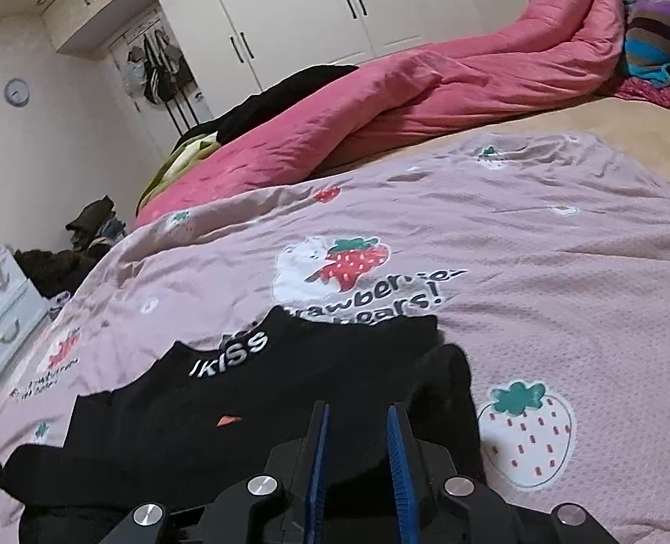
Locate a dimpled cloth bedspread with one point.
(572, 263)
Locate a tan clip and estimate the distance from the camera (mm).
no tan clip visible
